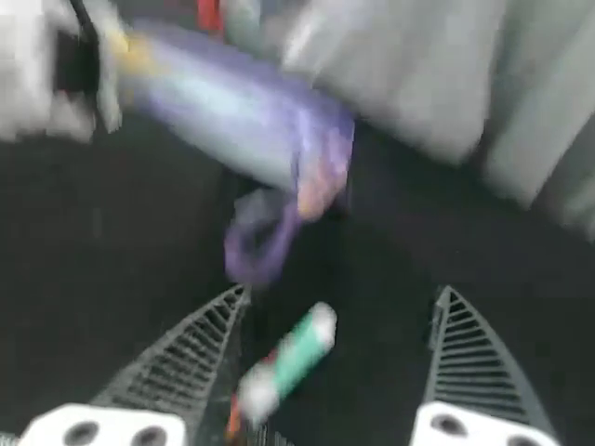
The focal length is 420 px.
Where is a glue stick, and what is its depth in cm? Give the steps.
Location: (270, 381)
Opposite edges: (240, 413), (334, 312)
Span in pixels = √((334 - 240)² + (413 - 312)²) = 138 px
Physical span ≈ 9.8 cm
Distance from the camera = focal length × physical span / span in pixels = 420 × 9.8 / 138 = 29.8 cm
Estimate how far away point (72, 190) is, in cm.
36.4
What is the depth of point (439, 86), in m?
0.497
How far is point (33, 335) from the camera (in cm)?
28.9
